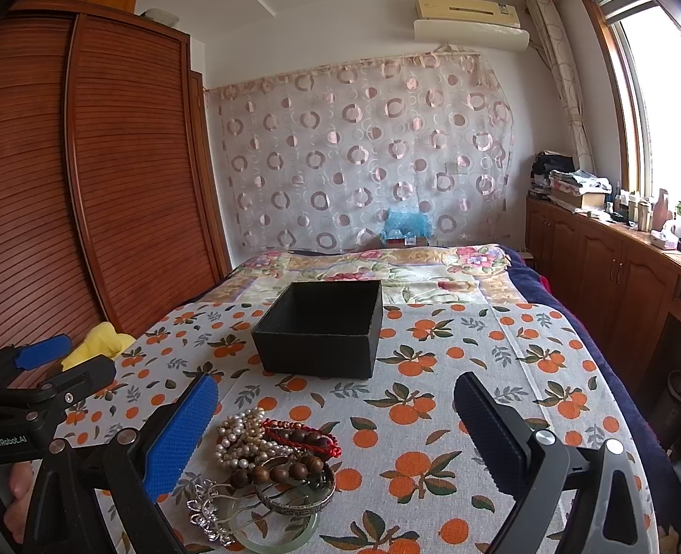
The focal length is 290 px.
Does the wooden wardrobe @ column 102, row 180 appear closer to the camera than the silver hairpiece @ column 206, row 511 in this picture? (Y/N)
N
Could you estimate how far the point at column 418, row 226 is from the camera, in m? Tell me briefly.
The estimated depth of the point at column 418, row 226 from the camera is 2.030 m.
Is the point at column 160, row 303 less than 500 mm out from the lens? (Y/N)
N
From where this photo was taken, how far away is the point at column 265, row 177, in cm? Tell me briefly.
The point at column 265, row 177 is at a depth of 214.7 cm.
